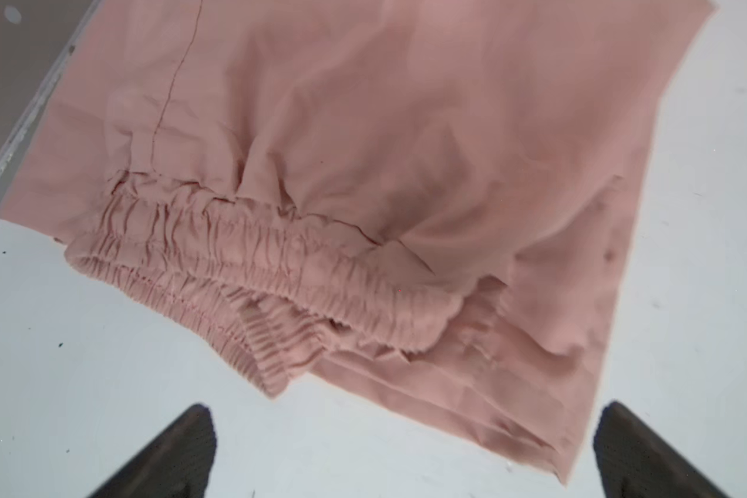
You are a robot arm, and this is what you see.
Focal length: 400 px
> Before grasping the pink cloth near (x=341, y=148), what lateral and vertical alignment move is needed?
Left 0.029 meters, then up 0.017 meters
> How far forward, along the gripper's axis, is the pink cloth near (x=341, y=148) from the tips of the jaws?
0.132 meters
